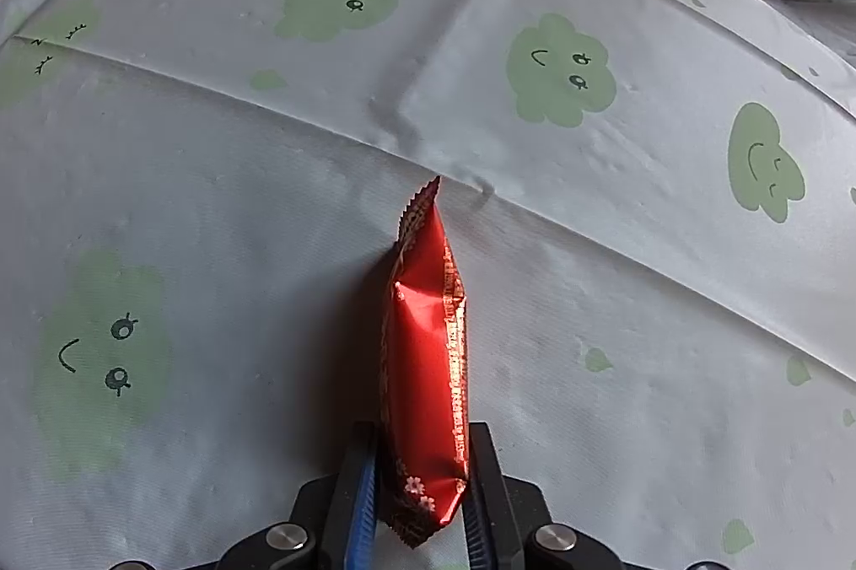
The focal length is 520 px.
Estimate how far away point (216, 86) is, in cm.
16.0
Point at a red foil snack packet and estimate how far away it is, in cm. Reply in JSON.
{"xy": [422, 379], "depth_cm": 10.6}
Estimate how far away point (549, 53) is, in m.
0.184
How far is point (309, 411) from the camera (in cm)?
12.6
